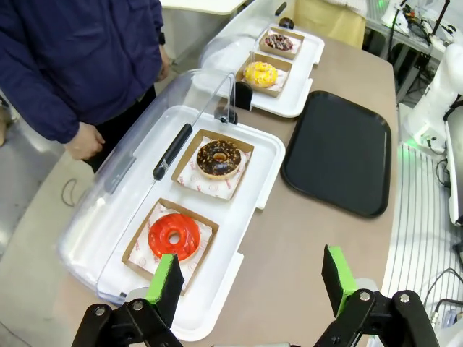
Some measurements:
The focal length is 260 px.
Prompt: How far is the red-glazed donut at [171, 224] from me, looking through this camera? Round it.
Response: About 46 centimetres.

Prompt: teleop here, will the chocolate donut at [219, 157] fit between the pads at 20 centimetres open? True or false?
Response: True.

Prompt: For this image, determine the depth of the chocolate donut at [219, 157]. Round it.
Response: 55 centimetres or so.

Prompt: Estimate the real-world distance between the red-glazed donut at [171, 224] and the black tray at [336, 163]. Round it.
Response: It comes to 40 centimetres.

